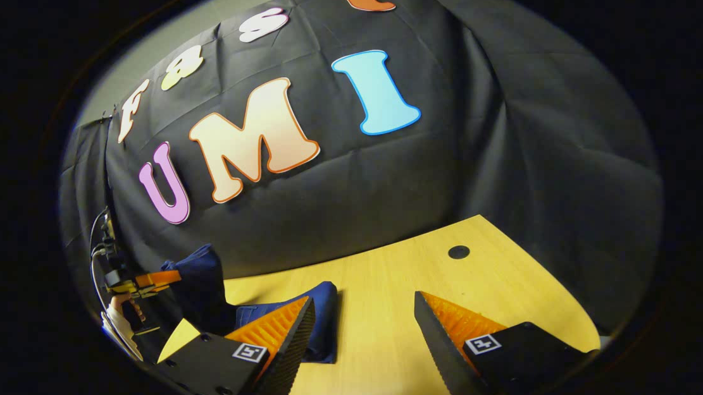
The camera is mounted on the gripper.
the depth at the spot at pixel (357, 110)? In cm, please.
=> 54.8 cm
How far into the scene is the spot at pixel (283, 177), counting from the camera? In cm, please.
=> 60.4 cm
distance from camera to the spot at pixel (235, 253)? In cm, please.
=> 68.5 cm
What's the z-distance of the spot at pixel (330, 258) from the camera? In cm, please.
=> 70.6 cm
Determine whether the spot at pixel (290, 167) is located at a distance greater than 30 cm from the camera. Write 1 for yes and 0 for no.
=> 1
please estimate depth for the spot at pixel (292, 258)
In cm, please.
=> 69.8 cm
